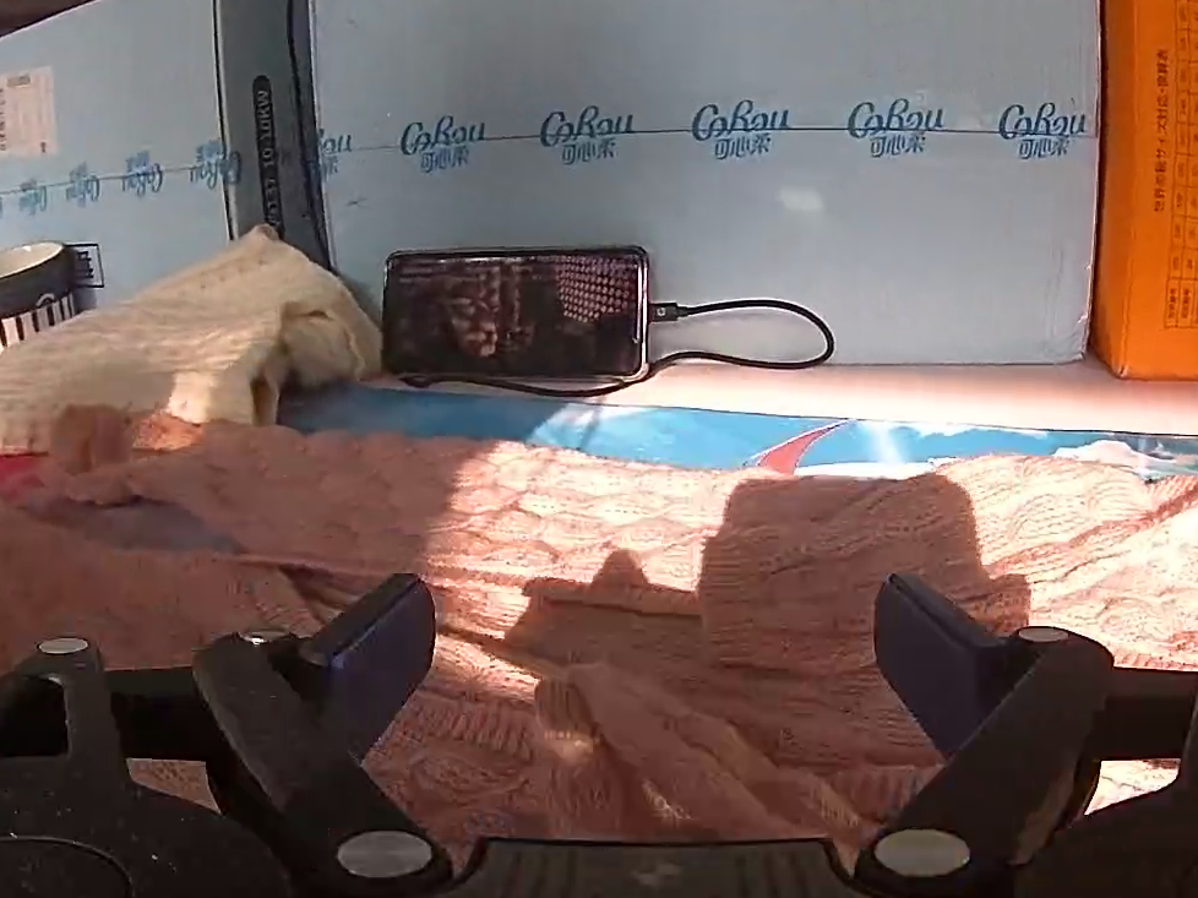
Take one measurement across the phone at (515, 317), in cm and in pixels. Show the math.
Real size ≈ 7.2 cm
Edges: (515, 250), (515, 377)
Apparent size = 377 - 250 = 127 px
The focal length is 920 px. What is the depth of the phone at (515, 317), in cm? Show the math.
Distance from the camera = focal length · real size / apparent size = 920 · 7.2 / 127 = 52.2 cm
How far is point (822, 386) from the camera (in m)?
0.490
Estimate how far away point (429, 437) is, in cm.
39.7
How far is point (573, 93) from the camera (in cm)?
49.3
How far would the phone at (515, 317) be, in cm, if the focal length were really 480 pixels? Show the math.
Distance from the camera = focal length · real size / apparent size = 480 · 7.2 / 127 = 27.2 cm
